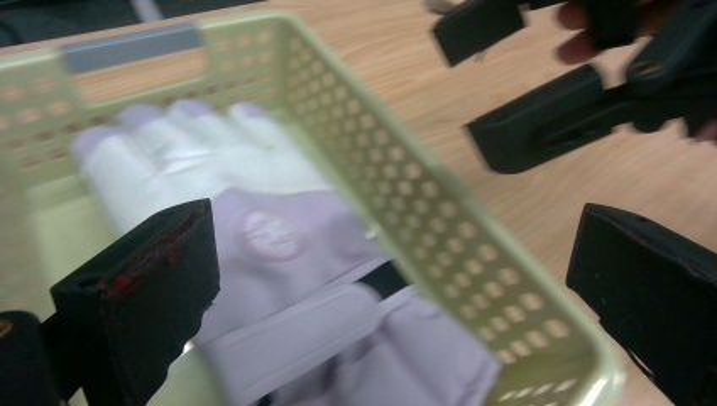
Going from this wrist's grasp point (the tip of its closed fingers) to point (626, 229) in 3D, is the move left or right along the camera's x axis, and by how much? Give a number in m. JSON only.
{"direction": "right", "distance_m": 0.045}

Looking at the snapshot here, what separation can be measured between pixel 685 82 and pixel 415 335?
0.125 metres

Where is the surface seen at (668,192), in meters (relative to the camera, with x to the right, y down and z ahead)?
(0.284, -0.010, 0.334)

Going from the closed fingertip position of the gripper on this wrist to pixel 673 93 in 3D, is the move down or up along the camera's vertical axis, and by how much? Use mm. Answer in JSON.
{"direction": "up", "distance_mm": 34}

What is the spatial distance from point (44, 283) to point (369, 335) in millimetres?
190

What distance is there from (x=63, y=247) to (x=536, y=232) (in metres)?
0.325

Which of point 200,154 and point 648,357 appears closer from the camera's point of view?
point 648,357

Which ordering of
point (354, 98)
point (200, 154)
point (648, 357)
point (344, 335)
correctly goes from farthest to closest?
point (354, 98) > point (200, 154) > point (344, 335) > point (648, 357)

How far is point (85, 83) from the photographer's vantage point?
0.304m

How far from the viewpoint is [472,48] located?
177 mm

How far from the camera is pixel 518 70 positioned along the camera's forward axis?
41.8 cm

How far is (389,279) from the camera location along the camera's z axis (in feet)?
0.586

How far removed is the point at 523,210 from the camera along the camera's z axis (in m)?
0.297

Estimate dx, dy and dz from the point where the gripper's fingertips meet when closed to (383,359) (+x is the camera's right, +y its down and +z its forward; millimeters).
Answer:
(0, 56, 35)

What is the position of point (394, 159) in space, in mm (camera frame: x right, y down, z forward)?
(21, -25, 214)

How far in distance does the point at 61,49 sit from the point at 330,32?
263 millimetres

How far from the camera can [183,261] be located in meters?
0.072

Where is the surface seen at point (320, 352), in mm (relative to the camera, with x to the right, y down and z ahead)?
(-15, 57, 140)

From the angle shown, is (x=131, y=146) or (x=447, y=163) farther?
(x=447, y=163)

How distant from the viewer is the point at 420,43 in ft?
1.380

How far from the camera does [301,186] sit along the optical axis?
20.0cm

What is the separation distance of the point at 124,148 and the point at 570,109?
0.675 feet

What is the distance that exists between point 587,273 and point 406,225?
0.143 m

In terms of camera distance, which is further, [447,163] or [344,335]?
[447,163]

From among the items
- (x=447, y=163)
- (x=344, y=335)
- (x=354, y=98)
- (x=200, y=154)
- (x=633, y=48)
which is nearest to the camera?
(x=344, y=335)

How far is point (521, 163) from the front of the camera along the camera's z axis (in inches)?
4.62

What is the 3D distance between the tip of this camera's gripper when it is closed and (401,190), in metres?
0.107
